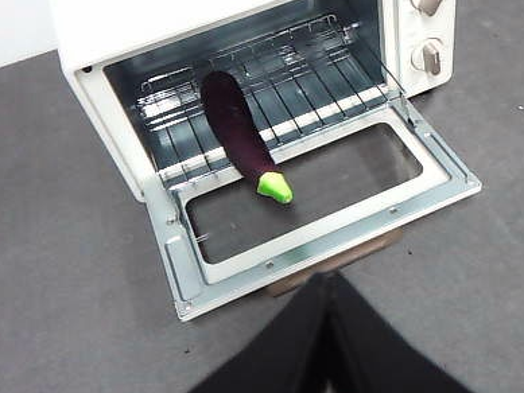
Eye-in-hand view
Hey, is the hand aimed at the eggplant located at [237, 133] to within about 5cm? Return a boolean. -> false
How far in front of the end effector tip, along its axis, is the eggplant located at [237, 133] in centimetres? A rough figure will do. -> About 41cm.
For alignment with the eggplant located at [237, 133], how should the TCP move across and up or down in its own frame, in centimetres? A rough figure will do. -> Left by 8cm, then down by 9cm.
